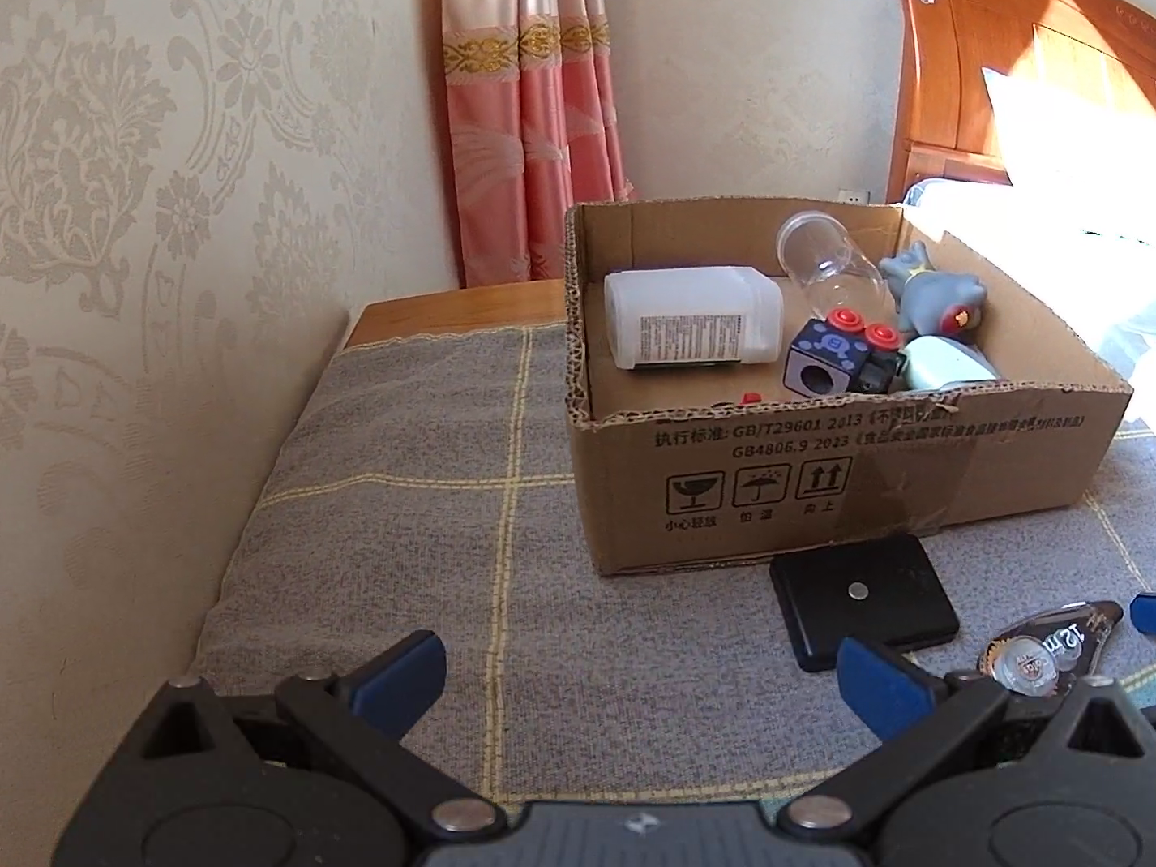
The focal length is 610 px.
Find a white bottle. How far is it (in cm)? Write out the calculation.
Location: (673, 313)
Opposite edges: (606, 320), (782, 312)
Apparent span = √((782 − 606)² + (320 − 312)²) = 176 px
Actual span ≈ 8.6 cm
Distance from the camera = focal length × actual span / apparent span = 610 × 8.6 / 176 = 29.8 cm
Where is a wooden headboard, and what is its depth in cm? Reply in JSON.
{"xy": [952, 27], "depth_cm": 89.9}
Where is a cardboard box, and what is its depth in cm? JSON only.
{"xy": [687, 478], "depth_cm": 20.4}
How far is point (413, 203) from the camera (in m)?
0.599
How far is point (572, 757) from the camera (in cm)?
18.7
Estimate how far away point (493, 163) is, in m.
0.715
